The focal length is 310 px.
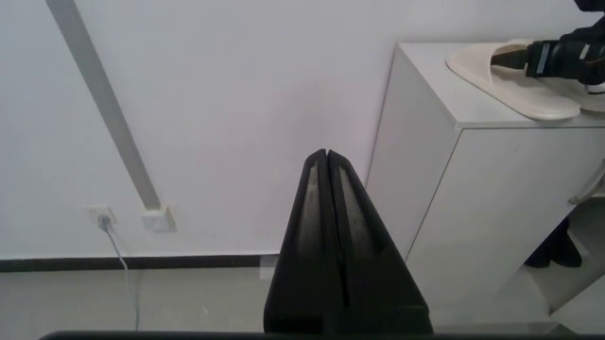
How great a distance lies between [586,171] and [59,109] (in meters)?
1.011

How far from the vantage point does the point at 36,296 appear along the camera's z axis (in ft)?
3.453

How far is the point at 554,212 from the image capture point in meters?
0.538

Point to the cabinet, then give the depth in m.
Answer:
(444, 189), 0.485 m

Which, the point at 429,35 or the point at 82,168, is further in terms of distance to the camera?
the point at 82,168

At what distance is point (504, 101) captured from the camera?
1.428 ft

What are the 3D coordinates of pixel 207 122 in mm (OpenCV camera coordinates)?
(-219, -120, 728)

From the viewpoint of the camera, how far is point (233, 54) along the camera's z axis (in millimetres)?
628

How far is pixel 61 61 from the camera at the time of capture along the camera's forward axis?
2.041 feet

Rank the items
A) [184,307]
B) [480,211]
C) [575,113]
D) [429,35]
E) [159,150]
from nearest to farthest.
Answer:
[575,113] → [480,211] → [429,35] → [159,150] → [184,307]

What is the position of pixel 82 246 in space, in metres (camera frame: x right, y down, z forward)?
(-0.729, 0.242, 1.034)

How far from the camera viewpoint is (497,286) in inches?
28.81

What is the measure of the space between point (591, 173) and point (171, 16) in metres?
0.754

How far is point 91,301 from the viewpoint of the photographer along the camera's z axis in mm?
1045

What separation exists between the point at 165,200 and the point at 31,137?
34.1 cm

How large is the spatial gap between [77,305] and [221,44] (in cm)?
100.9

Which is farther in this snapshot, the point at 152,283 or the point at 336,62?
the point at 152,283

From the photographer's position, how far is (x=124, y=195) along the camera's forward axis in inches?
34.67
